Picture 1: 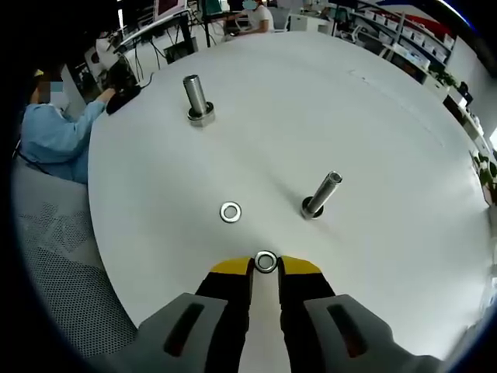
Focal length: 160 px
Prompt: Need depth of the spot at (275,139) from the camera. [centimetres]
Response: 18.0

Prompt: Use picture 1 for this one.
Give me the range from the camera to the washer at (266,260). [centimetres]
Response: 12.2

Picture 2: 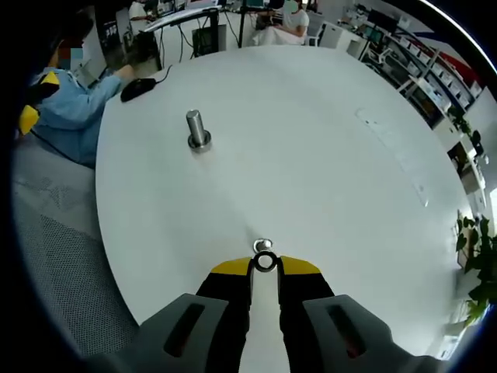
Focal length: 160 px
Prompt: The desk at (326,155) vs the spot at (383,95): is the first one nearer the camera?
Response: yes

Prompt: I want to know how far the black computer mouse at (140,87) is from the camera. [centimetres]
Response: 28.6

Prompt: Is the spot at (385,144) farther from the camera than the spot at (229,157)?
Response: yes

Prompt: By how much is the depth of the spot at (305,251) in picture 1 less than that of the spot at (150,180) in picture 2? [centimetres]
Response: 8.4

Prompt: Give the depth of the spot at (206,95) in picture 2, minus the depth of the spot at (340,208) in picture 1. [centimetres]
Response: 15.6

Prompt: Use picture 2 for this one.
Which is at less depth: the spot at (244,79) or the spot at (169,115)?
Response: spot at (169,115)

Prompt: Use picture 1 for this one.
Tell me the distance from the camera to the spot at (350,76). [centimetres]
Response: 27.9

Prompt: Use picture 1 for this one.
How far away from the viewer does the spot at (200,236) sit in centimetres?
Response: 13.2

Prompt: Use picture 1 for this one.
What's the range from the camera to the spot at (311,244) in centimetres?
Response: 12.7

